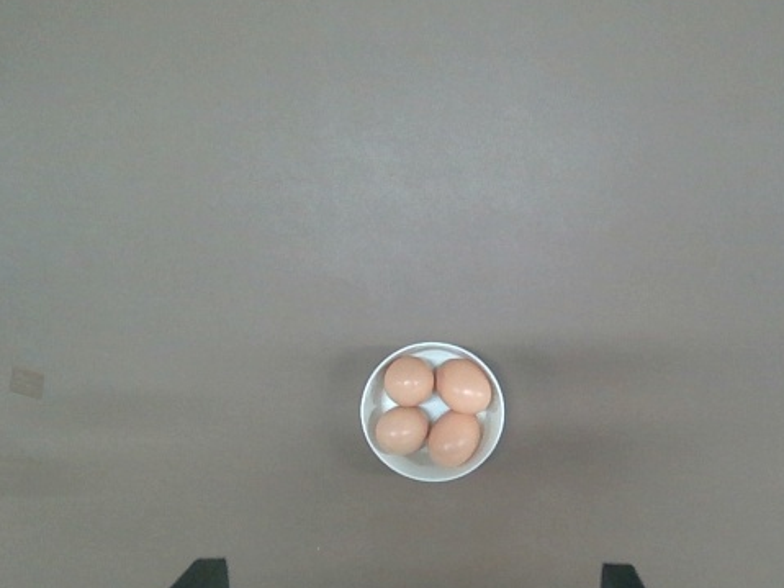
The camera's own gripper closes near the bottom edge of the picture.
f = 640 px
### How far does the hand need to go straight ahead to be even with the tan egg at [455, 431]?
36 cm.

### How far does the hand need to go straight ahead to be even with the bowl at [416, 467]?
37 cm.

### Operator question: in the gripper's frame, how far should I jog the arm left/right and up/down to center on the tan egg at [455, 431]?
1 cm right / 5 cm down.

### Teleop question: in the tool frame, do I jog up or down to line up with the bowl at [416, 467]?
Down.

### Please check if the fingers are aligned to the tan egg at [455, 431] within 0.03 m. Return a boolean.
False

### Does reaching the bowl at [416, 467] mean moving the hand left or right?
Left.

